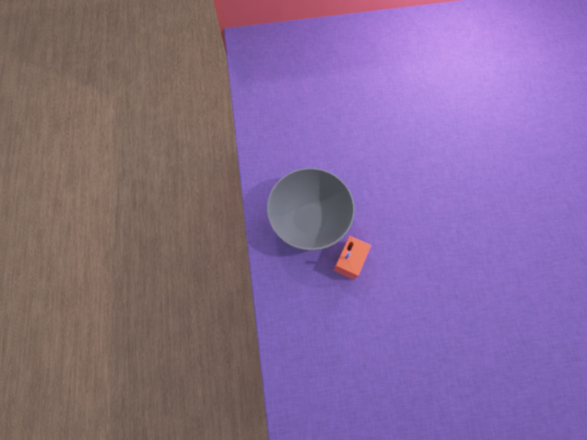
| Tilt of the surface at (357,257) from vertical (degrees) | 90 |
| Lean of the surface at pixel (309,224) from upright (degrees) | 90 |
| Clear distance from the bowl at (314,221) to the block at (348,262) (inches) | 0.4 |
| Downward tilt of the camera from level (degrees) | 71 |
